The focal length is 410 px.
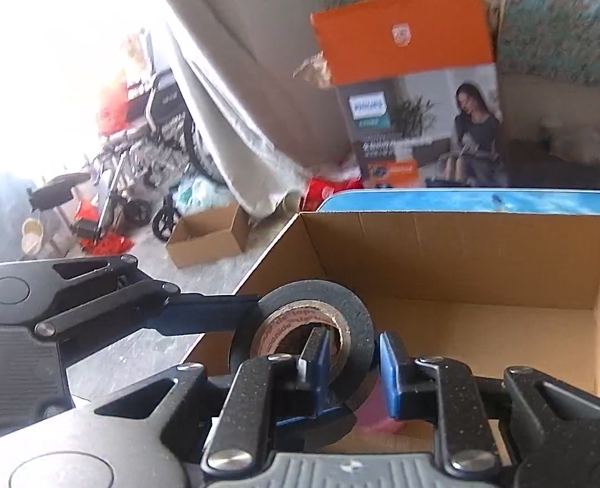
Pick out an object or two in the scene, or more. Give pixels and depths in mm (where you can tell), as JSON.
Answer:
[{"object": "roll", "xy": [357, 314], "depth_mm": 161}, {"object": "small cardboard box", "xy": [208, 237]}]

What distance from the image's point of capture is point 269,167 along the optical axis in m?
1.62

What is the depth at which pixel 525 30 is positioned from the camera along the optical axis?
1298mm

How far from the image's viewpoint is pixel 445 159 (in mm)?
1141

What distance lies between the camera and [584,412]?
0.207ft

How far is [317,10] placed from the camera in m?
1.62

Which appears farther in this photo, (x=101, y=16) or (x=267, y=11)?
(x=101, y=16)

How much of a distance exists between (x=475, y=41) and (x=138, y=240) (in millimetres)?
1808

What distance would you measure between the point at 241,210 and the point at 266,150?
0.29 m

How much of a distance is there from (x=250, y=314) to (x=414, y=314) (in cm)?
29.7

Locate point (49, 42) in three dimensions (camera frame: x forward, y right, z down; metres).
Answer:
(1.866, -1.489, -1.139)

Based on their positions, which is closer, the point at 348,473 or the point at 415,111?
the point at 348,473

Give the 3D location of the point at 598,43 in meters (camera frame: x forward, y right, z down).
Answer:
(1.150, 1.125, -0.790)

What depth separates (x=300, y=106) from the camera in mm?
1525

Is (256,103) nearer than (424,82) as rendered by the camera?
No

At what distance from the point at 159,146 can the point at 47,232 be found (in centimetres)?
97.3

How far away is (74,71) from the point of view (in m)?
2.04

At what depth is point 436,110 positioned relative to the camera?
3.462ft
